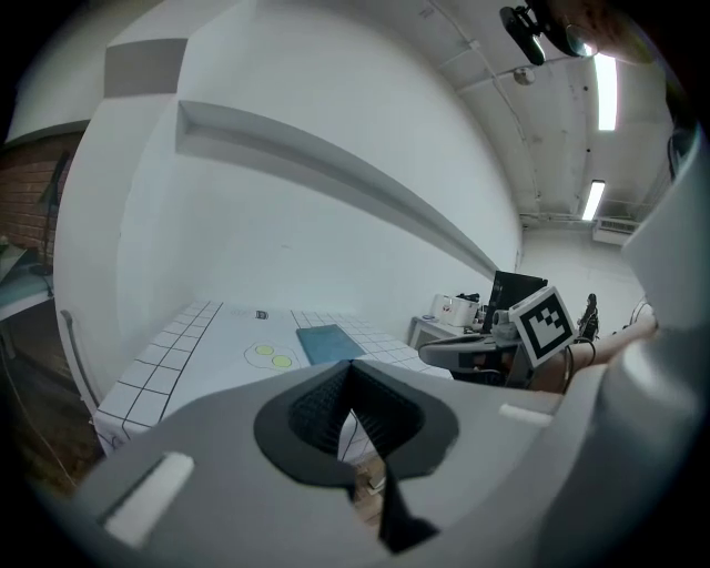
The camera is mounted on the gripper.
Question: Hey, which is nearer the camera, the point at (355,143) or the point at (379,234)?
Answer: It looks like the point at (355,143) is nearer.

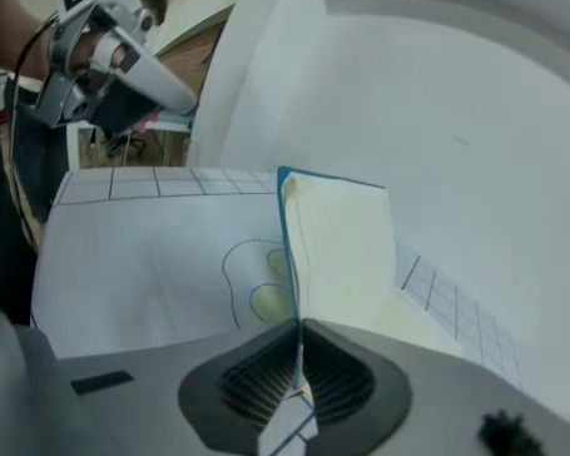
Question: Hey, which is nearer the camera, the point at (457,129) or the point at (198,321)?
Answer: It looks like the point at (198,321) is nearer.

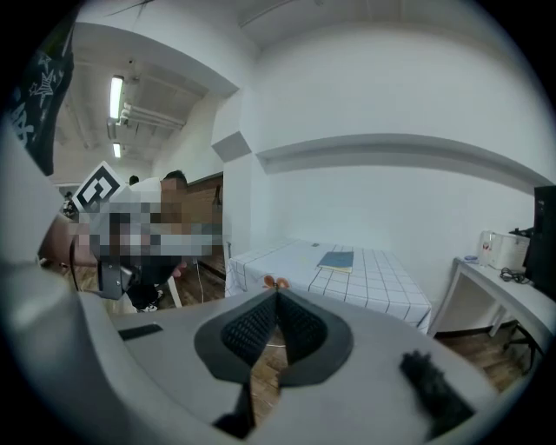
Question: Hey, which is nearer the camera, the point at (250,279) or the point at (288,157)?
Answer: It looks like the point at (250,279) is nearer.

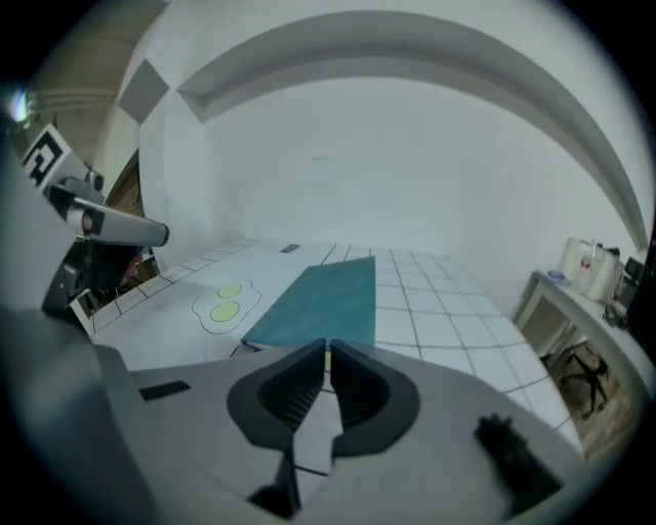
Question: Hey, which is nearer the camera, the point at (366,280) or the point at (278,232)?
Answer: It looks like the point at (366,280) is nearer.

